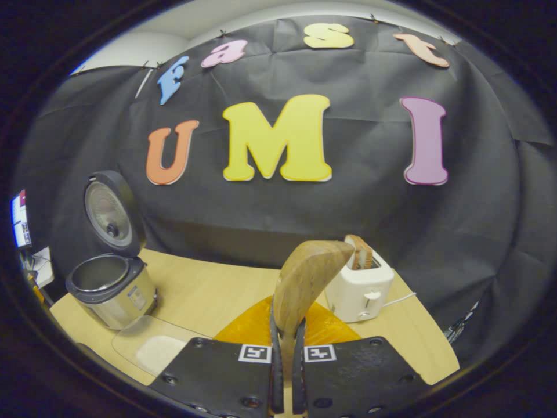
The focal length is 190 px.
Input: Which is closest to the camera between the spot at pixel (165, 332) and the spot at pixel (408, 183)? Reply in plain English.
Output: In this photo, of the spot at pixel (165, 332) and the spot at pixel (408, 183), the one closer to the camera is the spot at pixel (165, 332).
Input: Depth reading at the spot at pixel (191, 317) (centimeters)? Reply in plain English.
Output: Measured from the camera, the spot at pixel (191, 317) is 37.0 cm away.
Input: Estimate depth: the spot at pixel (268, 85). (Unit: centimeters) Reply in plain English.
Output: From the viewpoint of this photo, the spot at pixel (268, 85) is 53.1 cm away.
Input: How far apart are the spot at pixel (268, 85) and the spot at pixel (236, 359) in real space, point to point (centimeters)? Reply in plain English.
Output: The distance from the spot at pixel (268, 85) to the spot at pixel (236, 359) is 73.6 cm.
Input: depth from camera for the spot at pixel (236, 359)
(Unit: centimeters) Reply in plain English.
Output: The spot at pixel (236, 359) lies at roughly 5.2 cm from the camera.
